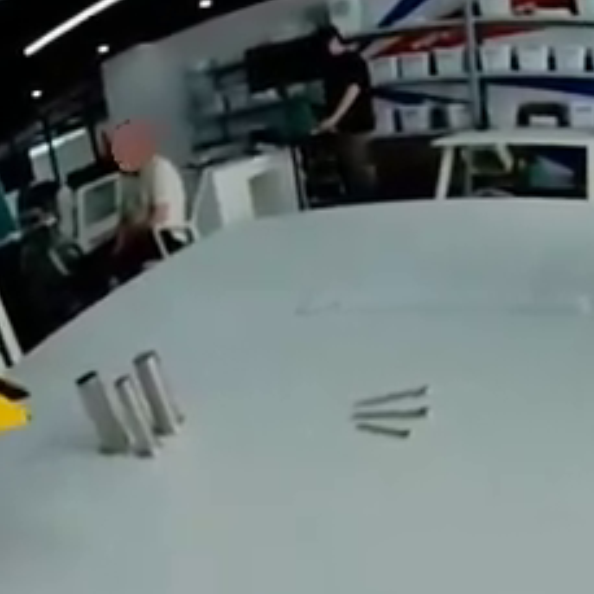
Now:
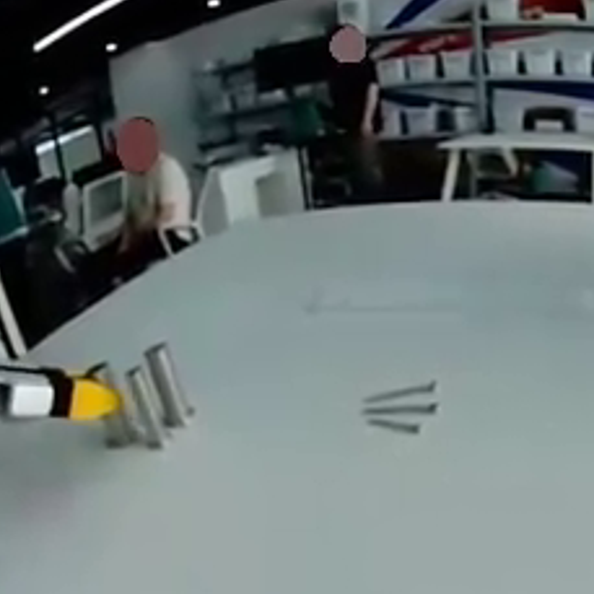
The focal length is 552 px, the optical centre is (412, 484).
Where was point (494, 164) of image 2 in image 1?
[488, 161]
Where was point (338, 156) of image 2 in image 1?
[331, 155]
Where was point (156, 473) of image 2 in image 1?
[147, 480]
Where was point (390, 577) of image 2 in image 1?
[380, 586]
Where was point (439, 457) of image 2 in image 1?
[431, 461]
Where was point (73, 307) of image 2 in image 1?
[67, 311]
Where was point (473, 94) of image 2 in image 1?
[466, 91]
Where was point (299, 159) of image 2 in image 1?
[293, 158]
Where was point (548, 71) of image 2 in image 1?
[541, 67]
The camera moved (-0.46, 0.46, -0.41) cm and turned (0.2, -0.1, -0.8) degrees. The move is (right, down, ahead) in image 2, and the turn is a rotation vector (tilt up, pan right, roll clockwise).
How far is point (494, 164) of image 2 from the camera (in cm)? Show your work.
Match in image 1: (488, 161)
Lens distortion: too large to triangulate
Estimated depth: about 423.5 cm
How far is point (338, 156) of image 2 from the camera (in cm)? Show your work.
Match in image 1: (331, 155)
Lens distortion: too large to triangulate
Estimated depth: about 383.5 cm
